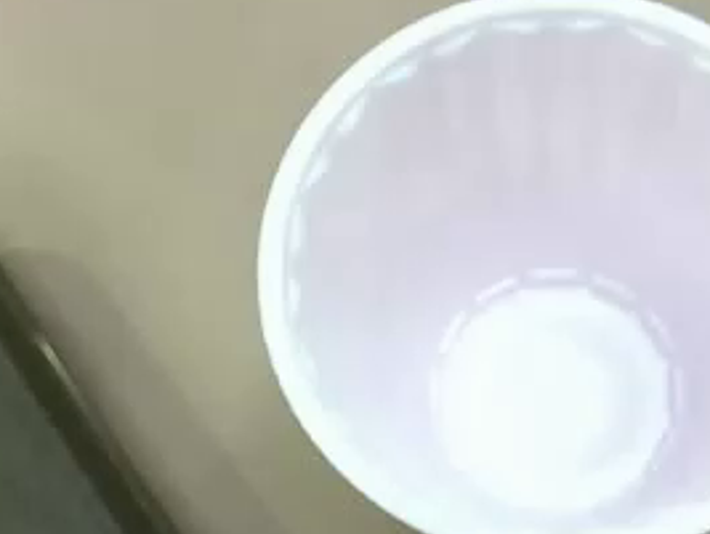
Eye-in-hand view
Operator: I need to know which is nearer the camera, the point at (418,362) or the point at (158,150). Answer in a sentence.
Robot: From the camera's viewpoint, the closer of the point at (418,362) and the point at (158,150) is the point at (418,362).
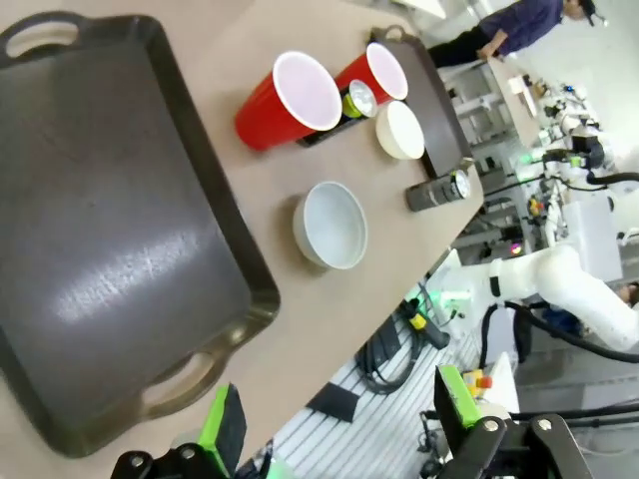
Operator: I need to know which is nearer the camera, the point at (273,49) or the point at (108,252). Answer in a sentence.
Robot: From the camera's viewpoint, the closer of the point at (273,49) and the point at (108,252) is the point at (108,252).
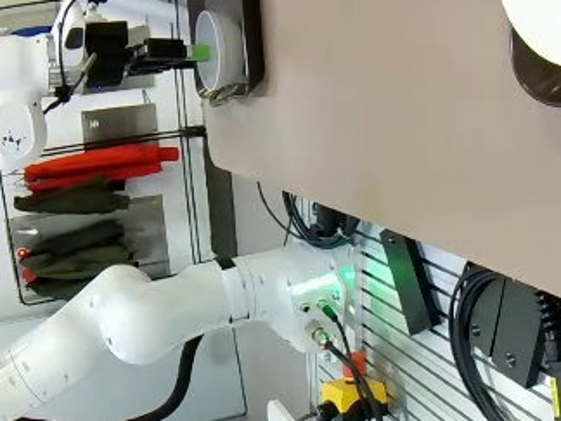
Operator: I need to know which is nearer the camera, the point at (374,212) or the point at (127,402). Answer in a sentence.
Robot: From the camera's viewpoint, the closer of the point at (374,212) and the point at (127,402) is the point at (374,212).
